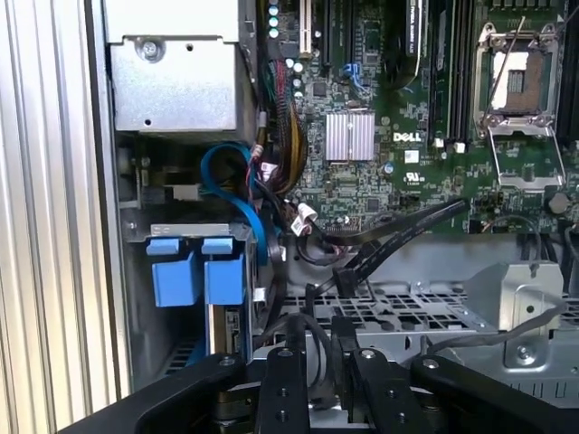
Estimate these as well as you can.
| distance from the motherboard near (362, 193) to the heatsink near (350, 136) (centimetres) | 5.5 |
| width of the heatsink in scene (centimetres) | 4.3 |
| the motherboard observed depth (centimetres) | 33.7 |
